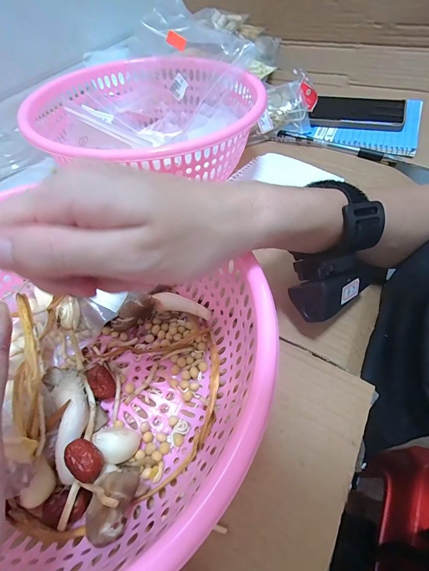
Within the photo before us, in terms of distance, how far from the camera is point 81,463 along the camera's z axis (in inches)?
6.59

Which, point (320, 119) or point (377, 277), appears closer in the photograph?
point (377, 277)

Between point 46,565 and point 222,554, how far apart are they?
0.305 feet

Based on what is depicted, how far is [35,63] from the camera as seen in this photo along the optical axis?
0.54 m

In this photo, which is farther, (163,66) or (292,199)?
(163,66)

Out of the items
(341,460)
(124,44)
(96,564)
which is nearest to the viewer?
(96,564)

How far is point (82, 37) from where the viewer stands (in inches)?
20.90

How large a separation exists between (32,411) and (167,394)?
89mm

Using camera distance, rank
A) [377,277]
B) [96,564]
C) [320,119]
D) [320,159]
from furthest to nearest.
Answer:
[320,119] > [320,159] > [377,277] > [96,564]

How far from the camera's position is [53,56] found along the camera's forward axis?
0.54 metres

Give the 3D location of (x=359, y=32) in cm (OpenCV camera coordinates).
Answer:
(23.0, -40.2, 47.3)

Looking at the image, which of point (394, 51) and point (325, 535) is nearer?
point (325, 535)

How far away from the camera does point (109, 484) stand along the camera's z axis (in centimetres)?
16.4

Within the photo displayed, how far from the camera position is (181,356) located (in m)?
0.24

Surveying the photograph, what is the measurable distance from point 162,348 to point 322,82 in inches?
21.17

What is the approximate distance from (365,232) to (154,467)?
0.684 ft

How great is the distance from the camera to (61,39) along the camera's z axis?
0.53 m

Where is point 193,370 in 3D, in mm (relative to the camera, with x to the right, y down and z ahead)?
(-16, 66, 231)

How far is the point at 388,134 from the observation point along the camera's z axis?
41.7 centimetres

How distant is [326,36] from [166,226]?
22.40 inches

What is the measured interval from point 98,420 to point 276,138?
0.42 meters

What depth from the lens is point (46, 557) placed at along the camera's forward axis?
155 millimetres

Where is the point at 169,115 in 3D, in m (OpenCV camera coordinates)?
(-0.065, -0.247, 0.432)
